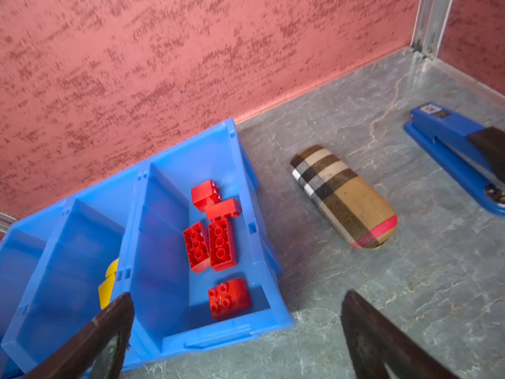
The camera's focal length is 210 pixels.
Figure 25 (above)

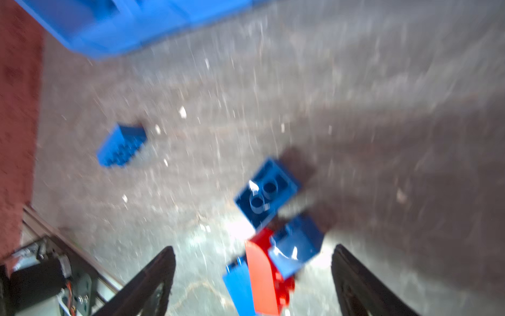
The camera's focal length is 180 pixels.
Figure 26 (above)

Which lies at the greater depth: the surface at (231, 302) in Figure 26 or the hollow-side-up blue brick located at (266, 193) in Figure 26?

The surface at (231, 302) in Figure 26.

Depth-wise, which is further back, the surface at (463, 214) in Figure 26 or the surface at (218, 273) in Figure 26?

The surface at (218, 273) in Figure 26.

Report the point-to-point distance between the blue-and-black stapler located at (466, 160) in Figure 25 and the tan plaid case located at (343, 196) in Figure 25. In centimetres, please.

Approximately 13.9 centimetres.

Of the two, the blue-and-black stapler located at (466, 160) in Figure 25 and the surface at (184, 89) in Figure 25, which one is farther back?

The surface at (184, 89) in Figure 25.

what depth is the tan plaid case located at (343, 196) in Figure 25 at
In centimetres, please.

Approximately 27.1 centimetres.

